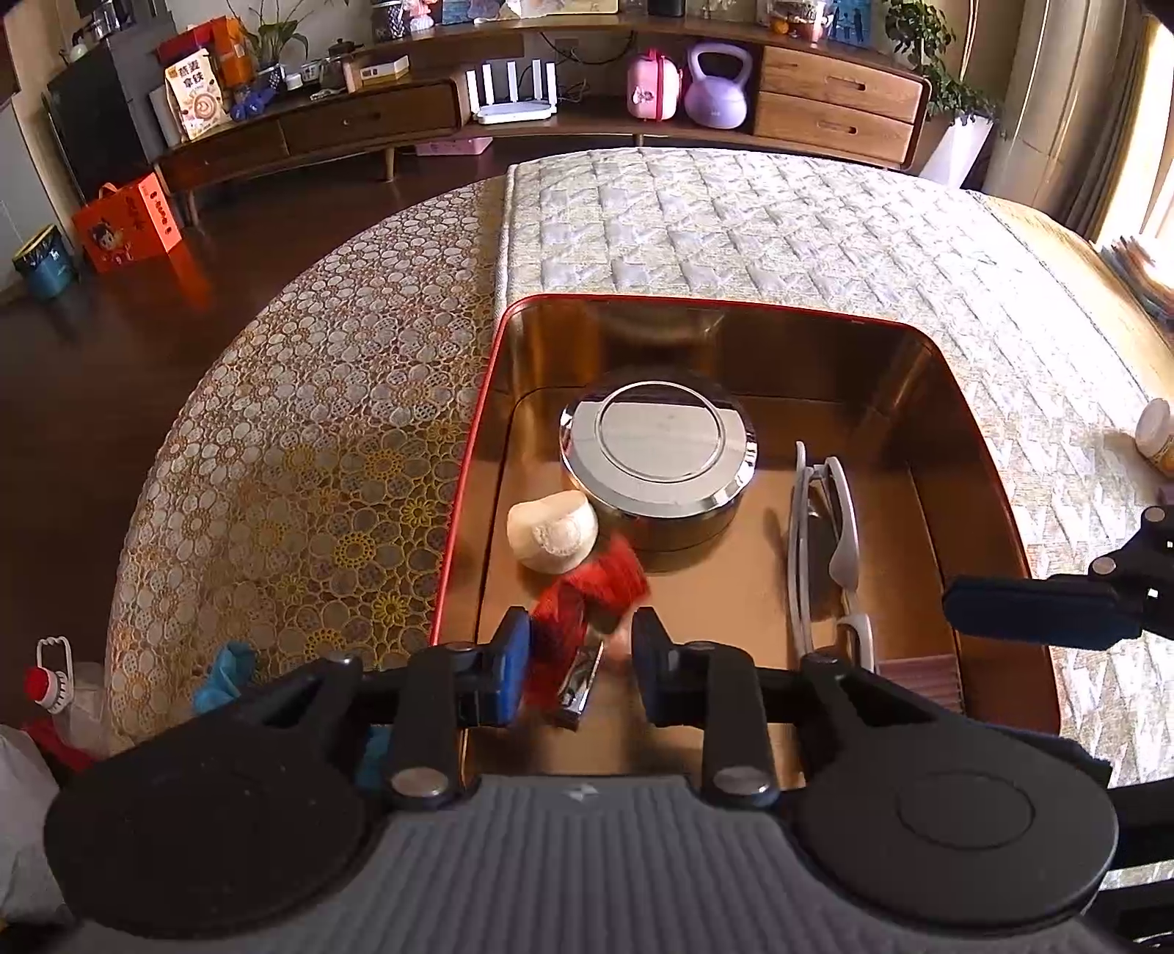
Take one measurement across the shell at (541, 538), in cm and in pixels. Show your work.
Physical size ≈ 3.1 cm
Edge pixels: (510, 547), (597, 523)
Size in the image = √((597 - 510)² + (547 - 523)²) = 90 px
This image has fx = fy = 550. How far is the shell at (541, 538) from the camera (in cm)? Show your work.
Depth = focal length × physical size / size in the image = 550 × 3.1 / 90 = 18.9 cm
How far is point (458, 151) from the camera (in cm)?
153.7
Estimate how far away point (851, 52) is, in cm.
106.6
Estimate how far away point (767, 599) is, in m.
0.20
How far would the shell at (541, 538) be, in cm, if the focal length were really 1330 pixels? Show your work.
Depth = focal length × physical size / size in the image = 1330 × 3.1 / 90 = 45.8 cm
